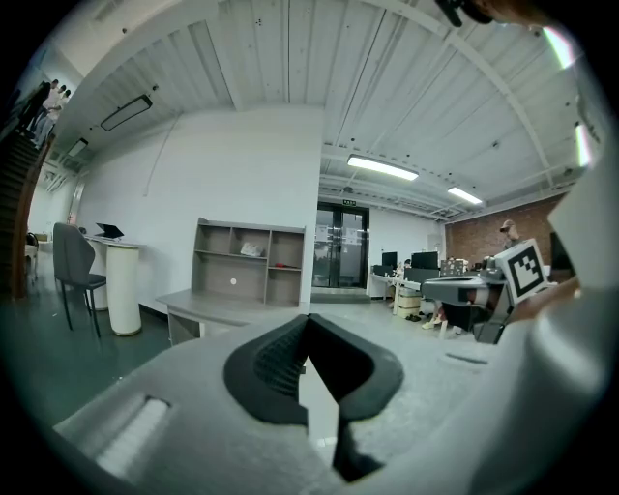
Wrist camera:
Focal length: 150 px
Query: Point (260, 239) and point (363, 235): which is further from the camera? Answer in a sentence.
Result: My answer is point (363, 235).
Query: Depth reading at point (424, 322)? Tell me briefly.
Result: Roughly 2.14 metres from the viewpoint.
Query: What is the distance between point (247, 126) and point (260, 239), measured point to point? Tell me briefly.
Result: roughly 1.26 metres
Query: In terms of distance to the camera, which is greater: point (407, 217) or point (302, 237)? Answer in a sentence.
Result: It's point (407, 217).
